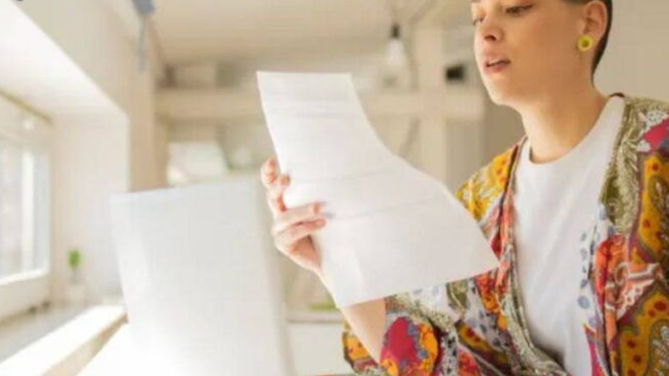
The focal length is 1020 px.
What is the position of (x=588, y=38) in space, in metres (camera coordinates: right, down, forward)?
(0.32, -0.19, 1.28)

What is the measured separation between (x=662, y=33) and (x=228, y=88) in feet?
7.24

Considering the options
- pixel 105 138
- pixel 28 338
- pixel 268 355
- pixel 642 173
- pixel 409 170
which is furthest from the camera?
pixel 105 138

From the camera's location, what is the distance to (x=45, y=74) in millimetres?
2710

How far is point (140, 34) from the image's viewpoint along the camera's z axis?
3.76m

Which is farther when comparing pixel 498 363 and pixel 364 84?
pixel 364 84

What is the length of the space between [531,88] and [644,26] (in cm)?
313

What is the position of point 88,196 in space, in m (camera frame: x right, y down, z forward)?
(-0.90, 0.03, 3.78)

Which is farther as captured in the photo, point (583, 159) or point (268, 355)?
point (583, 159)

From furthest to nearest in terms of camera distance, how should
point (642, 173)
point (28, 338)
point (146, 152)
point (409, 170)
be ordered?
point (146, 152) → point (28, 338) → point (642, 173) → point (409, 170)

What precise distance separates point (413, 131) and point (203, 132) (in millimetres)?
1082

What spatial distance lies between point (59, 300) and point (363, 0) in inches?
73.3

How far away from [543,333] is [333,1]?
331 centimetres

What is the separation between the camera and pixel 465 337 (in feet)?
4.36

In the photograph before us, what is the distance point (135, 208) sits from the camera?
102 centimetres

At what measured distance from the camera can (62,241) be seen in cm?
376

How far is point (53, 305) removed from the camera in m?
3.56

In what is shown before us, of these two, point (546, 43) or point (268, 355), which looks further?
point (546, 43)

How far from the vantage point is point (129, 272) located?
1067 millimetres

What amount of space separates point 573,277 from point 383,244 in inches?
13.7

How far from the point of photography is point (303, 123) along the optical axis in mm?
945

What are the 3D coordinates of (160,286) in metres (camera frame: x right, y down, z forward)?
(-0.17, 0.10, 1.00)

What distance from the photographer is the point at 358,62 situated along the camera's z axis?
5427mm
